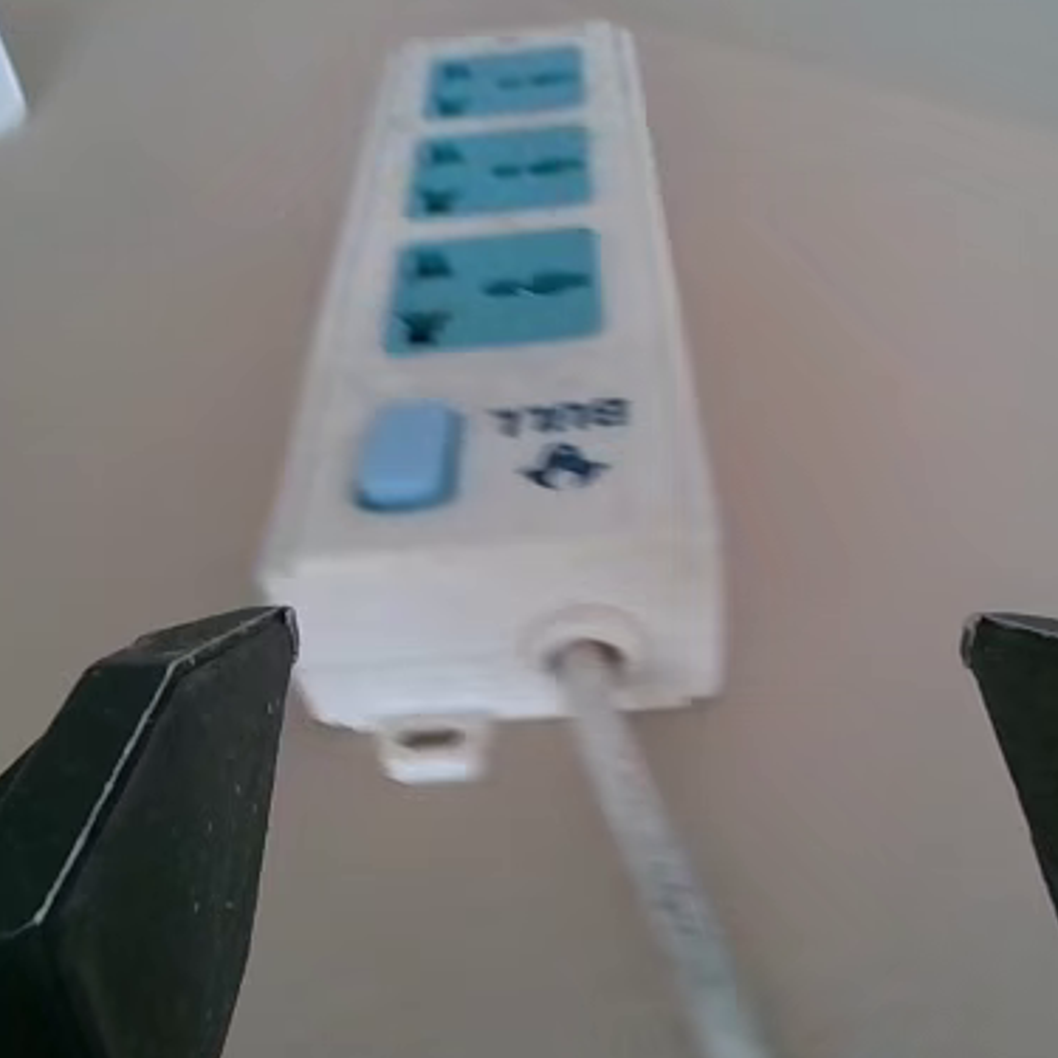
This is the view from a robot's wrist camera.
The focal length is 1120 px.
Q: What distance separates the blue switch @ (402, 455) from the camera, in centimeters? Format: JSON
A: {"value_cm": 16.6}
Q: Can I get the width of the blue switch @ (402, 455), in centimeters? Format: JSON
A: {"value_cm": 1.5}
